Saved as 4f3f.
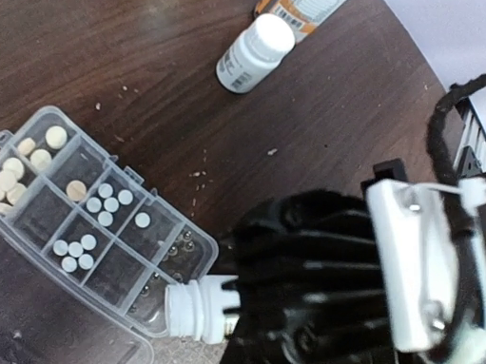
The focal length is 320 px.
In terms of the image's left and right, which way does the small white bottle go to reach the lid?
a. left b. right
a

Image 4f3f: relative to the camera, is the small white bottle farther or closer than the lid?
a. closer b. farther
b

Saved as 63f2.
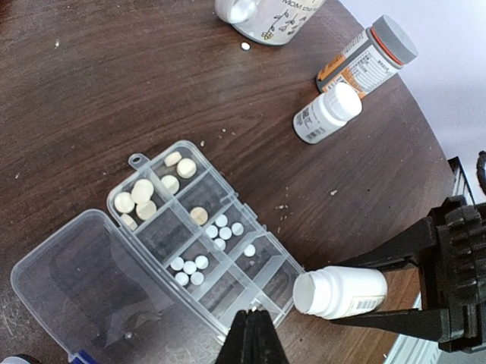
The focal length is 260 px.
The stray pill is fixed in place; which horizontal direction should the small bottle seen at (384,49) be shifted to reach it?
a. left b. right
a

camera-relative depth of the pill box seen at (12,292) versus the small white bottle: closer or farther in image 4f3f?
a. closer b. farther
a

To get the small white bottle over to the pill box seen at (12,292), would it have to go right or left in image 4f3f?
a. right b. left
b

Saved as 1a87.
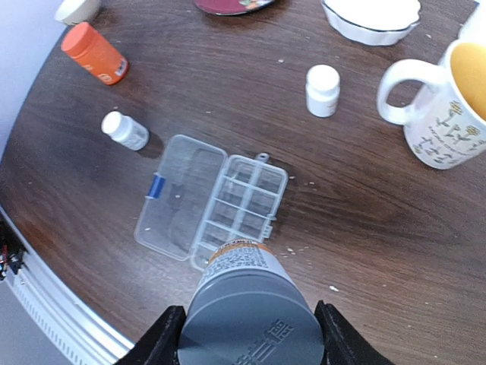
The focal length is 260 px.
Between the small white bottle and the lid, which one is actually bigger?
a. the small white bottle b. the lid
b

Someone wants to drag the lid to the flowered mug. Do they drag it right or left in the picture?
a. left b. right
b

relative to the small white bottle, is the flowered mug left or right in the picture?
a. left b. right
b

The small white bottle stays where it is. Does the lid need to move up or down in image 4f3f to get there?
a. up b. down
a

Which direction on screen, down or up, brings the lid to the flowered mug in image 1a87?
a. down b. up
b

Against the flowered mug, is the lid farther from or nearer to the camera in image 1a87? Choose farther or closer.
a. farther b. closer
a

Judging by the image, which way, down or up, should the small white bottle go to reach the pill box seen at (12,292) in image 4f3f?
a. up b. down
b

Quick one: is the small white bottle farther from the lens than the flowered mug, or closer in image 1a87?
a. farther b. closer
a

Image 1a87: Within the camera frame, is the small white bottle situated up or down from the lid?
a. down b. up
b

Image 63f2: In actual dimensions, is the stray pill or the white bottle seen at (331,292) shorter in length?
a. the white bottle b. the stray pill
b

